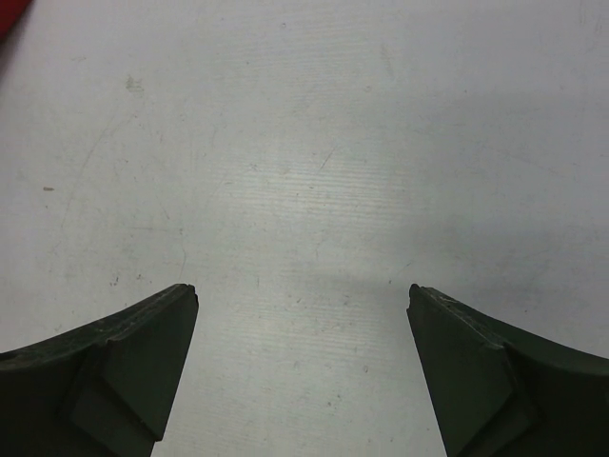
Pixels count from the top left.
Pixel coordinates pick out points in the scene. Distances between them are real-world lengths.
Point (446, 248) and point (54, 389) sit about 9.7 inches from each other.
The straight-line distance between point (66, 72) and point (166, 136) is 4.8 inches.
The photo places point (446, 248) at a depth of 10.4 inches.
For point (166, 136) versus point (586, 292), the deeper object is point (166, 136).
